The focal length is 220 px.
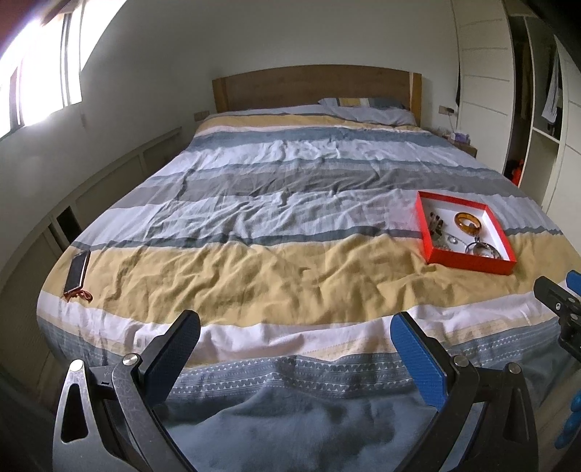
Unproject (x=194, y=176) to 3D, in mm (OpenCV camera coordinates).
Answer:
(-366, -259, 725)

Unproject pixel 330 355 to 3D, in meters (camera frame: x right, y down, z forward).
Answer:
(0.039, 0.118, 0.224)

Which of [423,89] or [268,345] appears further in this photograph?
[423,89]

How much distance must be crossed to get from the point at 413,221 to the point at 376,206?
3.67 inches

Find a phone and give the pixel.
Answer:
(77, 271)

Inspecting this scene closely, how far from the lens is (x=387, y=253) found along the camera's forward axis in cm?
34.8

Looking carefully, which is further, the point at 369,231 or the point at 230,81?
the point at 230,81

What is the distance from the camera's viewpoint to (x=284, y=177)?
63.8 cm

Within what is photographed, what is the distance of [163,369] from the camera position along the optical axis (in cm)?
6.6

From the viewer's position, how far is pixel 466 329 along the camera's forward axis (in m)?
0.23

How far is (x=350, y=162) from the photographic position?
28.24 inches

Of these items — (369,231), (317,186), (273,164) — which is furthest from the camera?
(273,164)

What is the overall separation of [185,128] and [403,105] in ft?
6.82

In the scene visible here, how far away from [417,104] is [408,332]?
7.183ft

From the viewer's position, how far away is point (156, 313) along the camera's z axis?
30.2cm

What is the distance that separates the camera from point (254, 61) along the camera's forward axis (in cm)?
141.2

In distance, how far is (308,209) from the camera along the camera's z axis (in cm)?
48.2

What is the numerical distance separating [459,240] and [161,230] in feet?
2.18
